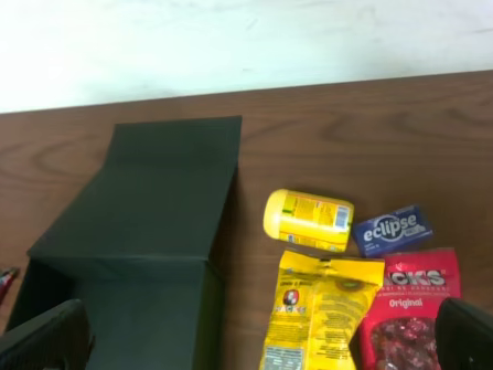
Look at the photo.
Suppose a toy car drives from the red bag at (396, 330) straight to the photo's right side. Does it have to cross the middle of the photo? no
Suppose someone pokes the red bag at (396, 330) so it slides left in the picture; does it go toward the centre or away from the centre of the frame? toward the centre
